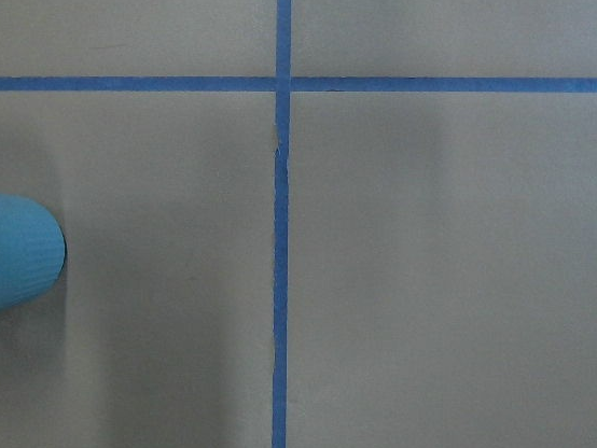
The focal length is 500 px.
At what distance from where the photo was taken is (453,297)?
0.35 meters

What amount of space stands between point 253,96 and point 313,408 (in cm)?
22.4

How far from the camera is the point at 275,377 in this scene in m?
0.35

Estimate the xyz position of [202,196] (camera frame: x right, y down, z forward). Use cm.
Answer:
(-6.8, -1.9, 35.1)

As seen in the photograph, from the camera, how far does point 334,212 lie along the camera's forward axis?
1.151ft

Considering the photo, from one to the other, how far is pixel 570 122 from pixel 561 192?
4.9 cm

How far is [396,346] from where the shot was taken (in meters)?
0.35

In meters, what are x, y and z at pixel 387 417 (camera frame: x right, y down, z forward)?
(0.063, 0.137, 0.350)

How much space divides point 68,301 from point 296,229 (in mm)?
171

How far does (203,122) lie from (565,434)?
0.34 metres

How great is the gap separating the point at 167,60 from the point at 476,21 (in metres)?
0.22

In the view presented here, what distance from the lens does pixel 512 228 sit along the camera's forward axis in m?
0.35

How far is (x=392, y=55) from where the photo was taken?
351 millimetres

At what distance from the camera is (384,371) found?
350 millimetres

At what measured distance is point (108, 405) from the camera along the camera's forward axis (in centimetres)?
35.0

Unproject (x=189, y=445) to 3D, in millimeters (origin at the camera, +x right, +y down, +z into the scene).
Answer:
(-78, 158, 350)

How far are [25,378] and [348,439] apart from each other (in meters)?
0.23

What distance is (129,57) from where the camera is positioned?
35.2cm
